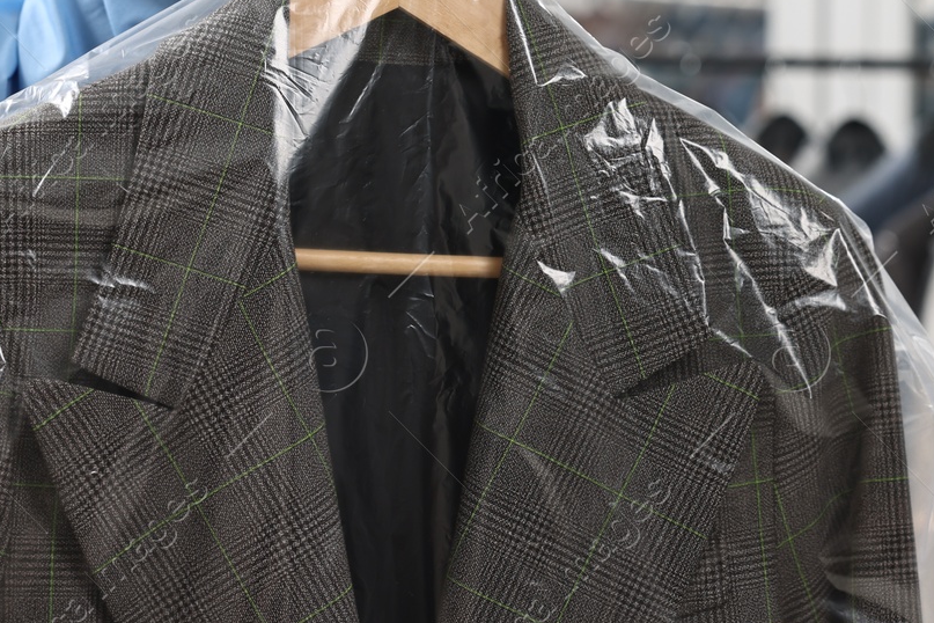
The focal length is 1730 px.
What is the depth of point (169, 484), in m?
0.749
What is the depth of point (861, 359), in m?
0.789
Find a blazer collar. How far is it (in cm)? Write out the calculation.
Position in the image: (269, 115)
Edges: (124, 192), (718, 192)
Apparent span = 718 - 124 = 594 px
True span ≈ 26.5 cm
Distance = focal length * true span / apparent span = 1730 * 26.5 / 594 = 77.2 cm
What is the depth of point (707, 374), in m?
0.783
